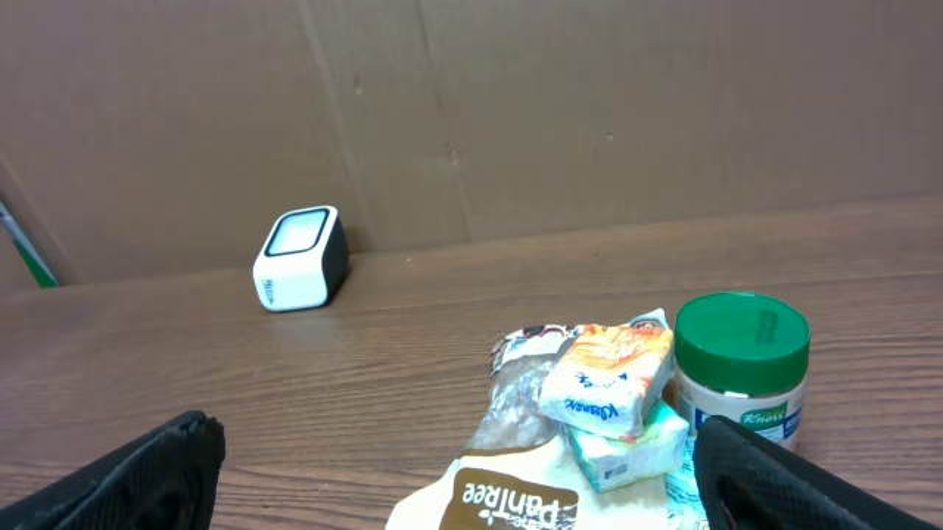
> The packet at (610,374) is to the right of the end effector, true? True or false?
true
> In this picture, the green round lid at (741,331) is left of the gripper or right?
right
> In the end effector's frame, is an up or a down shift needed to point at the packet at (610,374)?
down
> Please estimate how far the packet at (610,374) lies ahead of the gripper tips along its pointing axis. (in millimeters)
119 mm
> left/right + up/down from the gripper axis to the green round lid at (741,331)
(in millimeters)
right 146 mm and down 68 mm
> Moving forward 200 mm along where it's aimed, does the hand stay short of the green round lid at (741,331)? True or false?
false
